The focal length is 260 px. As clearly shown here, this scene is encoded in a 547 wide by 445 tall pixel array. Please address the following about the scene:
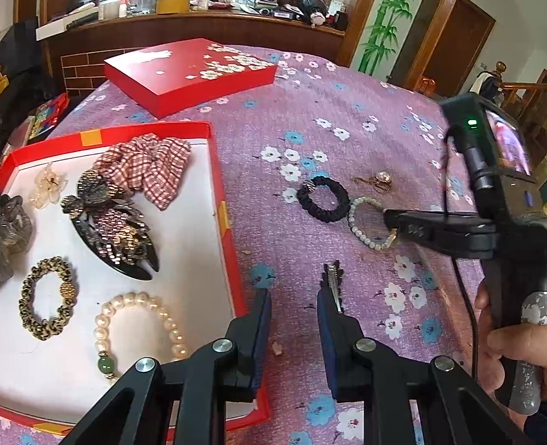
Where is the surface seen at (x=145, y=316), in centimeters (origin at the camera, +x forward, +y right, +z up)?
(14.7, -8.6, -6.1)

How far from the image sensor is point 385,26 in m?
0.663

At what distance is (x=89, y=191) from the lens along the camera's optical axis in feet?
0.463

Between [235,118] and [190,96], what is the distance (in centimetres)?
7.2

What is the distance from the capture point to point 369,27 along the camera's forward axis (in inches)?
26.74

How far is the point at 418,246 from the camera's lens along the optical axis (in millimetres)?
234

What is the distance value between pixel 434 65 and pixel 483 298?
486.5 centimetres

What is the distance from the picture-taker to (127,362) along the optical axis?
12.5cm

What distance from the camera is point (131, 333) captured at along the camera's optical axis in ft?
0.452

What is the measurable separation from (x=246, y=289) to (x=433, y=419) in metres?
0.149

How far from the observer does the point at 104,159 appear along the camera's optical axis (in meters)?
0.174

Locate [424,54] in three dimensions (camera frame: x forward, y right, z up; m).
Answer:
(0.608, 0.482, 0.563)

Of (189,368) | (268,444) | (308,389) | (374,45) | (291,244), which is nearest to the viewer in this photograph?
(189,368)

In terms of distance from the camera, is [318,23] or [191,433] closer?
[191,433]

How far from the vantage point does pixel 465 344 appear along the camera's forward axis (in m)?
0.169

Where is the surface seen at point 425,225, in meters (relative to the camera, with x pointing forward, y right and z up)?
(0.139, 0.093, -0.001)

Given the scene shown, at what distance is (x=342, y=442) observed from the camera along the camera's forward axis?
0.118 m

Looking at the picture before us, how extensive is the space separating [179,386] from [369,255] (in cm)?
19.3

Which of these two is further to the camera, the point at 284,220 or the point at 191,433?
the point at 284,220

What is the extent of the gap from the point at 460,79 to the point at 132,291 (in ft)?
17.497

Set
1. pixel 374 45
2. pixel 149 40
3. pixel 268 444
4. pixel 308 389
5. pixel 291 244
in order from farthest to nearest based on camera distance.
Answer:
1. pixel 374 45
2. pixel 149 40
3. pixel 291 244
4. pixel 308 389
5. pixel 268 444

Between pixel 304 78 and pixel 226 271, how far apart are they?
0.435m

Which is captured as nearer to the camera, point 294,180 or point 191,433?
point 191,433
